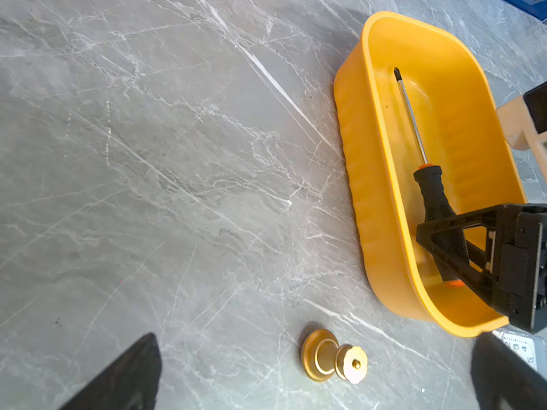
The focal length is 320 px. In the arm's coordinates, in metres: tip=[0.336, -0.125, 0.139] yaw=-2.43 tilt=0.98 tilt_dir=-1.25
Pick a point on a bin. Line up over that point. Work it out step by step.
Bin: at (372, 205)
Going straight down, the gripper lands at: (213, 336)
Error right in the image ~ 0.099 m
Error up in the image ~ 0.082 m
Image right, in the arm's axes = (cos(yaw), sin(yaw)) = (cos(-2.43), sin(-2.43)) = (-0.757, -0.653)
Image up, in the arm's axes = (-sin(yaw), cos(yaw)) = (0.653, -0.757)
Move = error right * image right + error up * image up = 0.099 * (-0.757, -0.653) + 0.082 * (0.653, -0.757) = (-0.021, -0.127) m
Goal = tip + move = (0.336, -0.125) + (-0.021, -0.127) = (0.315, -0.252) m
Distance to move = sqrt((-0.021)**2 + (-0.127)**2) = 0.129 m
Lined up already (within 0.02 m)? 0.129 >= 0.02, so no
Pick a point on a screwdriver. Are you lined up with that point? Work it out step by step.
Screwdriver: at (427, 180)
Going straight down, the gripper lands at: (213, 336)
Error right in the image ~ 0.165 m
Error up in the image ~ 0.115 m
Image right, in the arm's axes = (cos(yaw), sin(yaw)) = (cos(-2.43), sin(-2.43)) = (-0.757, -0.653)
Image up, in the arm's axes = (-sin(yaw), cos(yaw)) = (0.653, -0.757)
Move = error right * image right + error up * image up = 0.165 * (-0.757, -0.653) + 0.115 * (0.653, -0.757) = (-0.050, -0.195) m
Goal = tip + move = (0.336, -0.125) + (-0.050, -0.195) = (0.286, -0.320) m
Distance to move = sqrt((-0.050)**2 + (-0.195)**2) = 0.201 m
Lined up (within 0.02 m)? 0.201 >= 0.02, so no
